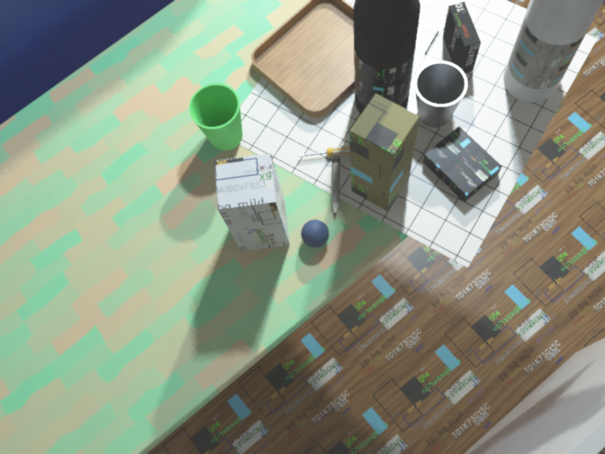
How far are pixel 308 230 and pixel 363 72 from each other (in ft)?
0.80

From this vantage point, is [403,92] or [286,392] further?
[286,392]

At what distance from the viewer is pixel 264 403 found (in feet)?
5.76

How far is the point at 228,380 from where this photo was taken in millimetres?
958

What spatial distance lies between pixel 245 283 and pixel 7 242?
39.6cm

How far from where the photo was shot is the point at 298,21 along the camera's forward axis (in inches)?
45.24

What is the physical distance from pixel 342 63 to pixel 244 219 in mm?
374

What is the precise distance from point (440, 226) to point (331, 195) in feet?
0.57

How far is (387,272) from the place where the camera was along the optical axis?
1.85m

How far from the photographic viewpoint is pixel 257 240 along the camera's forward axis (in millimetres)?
978

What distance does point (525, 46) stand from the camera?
3.150 ft

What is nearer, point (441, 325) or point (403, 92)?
point (403, 92)

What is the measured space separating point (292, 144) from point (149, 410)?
0.46m

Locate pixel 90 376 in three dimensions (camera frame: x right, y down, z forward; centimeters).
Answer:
(-31.4, 22.2, 97.4)

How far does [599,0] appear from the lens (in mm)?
843

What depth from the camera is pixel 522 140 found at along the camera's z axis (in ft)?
3.42

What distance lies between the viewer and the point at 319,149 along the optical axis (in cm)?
106.7

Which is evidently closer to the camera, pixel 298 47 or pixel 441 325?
pixel 298 47

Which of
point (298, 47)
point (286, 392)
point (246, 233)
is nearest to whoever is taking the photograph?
point (246, 233)

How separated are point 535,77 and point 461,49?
0.12 metres

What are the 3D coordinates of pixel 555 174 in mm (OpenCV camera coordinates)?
(723, -151, 1903)

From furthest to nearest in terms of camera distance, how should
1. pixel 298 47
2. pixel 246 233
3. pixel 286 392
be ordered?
pixel 286 392
pixel 298 47
pixel 246 233

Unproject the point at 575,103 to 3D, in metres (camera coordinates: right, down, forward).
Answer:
(0.810, -0.367, 1.972)
